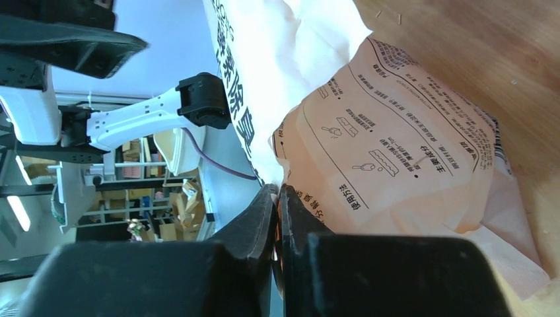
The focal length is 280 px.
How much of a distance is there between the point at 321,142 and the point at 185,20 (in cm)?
67.7

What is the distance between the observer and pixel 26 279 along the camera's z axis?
3160 mm

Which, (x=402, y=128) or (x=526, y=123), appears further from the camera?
(x=526, y=123)

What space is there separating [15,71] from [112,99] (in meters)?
0.52

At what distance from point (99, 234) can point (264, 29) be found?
4.42 meters

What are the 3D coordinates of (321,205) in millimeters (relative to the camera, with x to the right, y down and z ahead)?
(22, 24, 138)

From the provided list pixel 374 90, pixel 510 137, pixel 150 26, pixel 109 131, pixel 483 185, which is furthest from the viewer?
pixel 150 26

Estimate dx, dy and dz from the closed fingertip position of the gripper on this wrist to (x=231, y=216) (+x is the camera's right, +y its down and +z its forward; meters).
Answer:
(-0.116, 0.140, 0.605)

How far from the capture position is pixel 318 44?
130 millimetres

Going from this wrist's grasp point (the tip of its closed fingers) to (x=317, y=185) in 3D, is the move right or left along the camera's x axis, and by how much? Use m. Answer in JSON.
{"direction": "right", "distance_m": 0.026}

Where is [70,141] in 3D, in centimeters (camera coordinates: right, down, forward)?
(-36.9, -2.7, 50.1)

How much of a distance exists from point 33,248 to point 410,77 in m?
4.80

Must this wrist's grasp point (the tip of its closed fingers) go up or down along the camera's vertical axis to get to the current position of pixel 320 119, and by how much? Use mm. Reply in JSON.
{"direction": "up", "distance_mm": 41}

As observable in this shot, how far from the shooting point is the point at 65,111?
1.645 ft

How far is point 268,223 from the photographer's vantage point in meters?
0.10

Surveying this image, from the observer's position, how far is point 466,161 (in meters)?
0.14

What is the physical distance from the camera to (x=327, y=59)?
12.8 centimetres

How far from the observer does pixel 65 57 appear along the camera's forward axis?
0.727 feet

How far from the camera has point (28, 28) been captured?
0.19 m

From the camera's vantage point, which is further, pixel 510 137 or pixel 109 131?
pixel 109 131

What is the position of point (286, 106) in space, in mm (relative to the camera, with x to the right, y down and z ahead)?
(4, -22, 125)

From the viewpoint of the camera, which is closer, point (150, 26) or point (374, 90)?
point (374, 90)

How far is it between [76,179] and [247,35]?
0.81 meters

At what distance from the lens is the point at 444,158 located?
5.67 inches

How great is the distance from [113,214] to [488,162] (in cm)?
459.0

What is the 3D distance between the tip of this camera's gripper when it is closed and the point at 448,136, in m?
0.10

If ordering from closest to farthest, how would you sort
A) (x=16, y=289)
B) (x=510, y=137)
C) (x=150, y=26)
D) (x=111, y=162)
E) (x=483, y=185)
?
(x=483, y=185) → (x=510, y=137) → (x=150, y=26) → (x=111, y=162) → (x=16, y=289)
